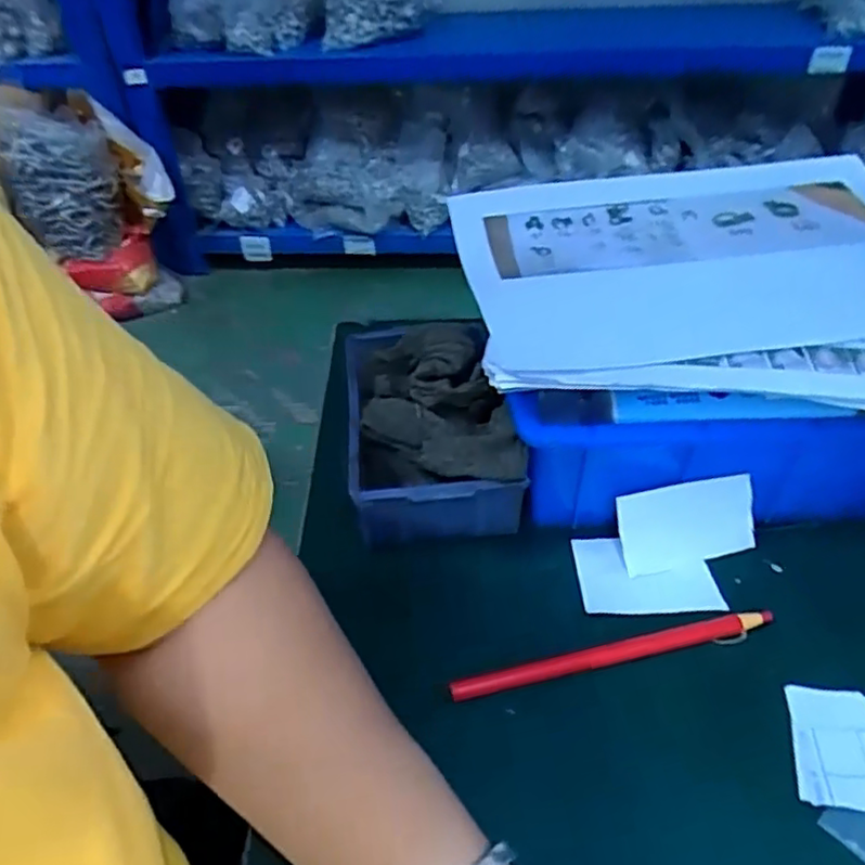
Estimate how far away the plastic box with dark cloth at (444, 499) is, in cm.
41.9
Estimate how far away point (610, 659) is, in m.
0.341
